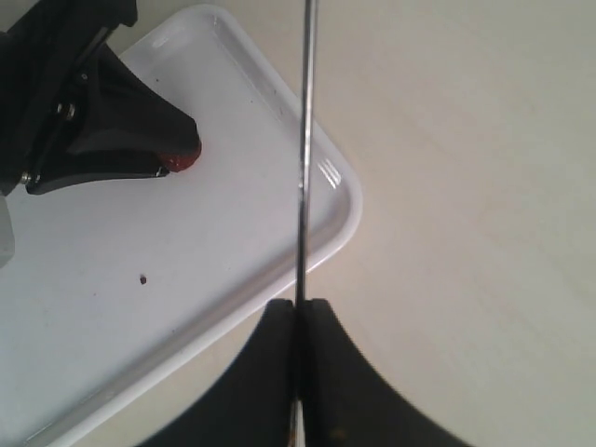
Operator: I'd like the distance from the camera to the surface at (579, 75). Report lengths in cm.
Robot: 22.7 centimeters or so.
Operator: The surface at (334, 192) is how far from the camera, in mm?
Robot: About 242 millimeters from the camera.
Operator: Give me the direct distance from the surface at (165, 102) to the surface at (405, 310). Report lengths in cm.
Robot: My estimate is 15.7 centimeters.
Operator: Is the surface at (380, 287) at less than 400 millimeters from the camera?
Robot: Yes.
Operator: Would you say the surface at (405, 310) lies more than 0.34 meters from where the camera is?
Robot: No.
